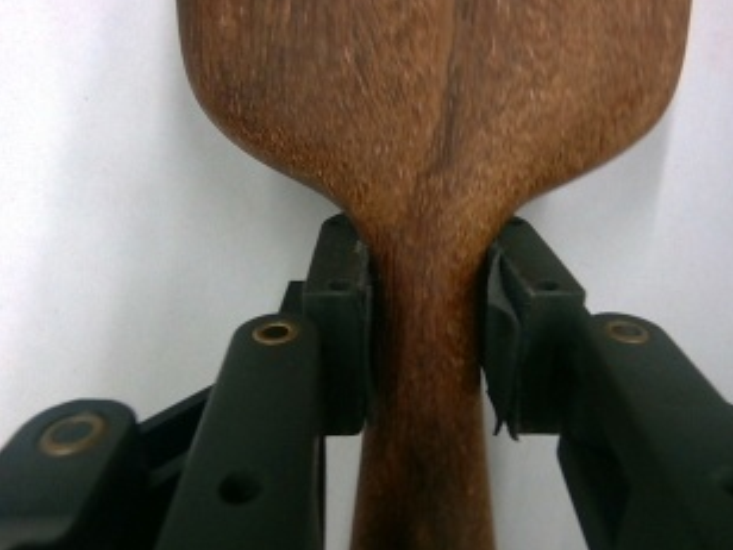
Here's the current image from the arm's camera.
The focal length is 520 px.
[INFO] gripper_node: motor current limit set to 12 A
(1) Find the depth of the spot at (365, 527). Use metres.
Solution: 0.084m.
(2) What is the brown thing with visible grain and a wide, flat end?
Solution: A wooden utensil, like a spatula
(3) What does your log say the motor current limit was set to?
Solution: The motor current limit was set to 12 A.
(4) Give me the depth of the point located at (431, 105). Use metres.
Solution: 0.081m.
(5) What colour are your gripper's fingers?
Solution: They are black.
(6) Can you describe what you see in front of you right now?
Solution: My two black gripper fingers are closed around the narrow part of a wooden utensil, which widens toward the top of the view. Behind it is a plain, pale surface with nothing else on it.
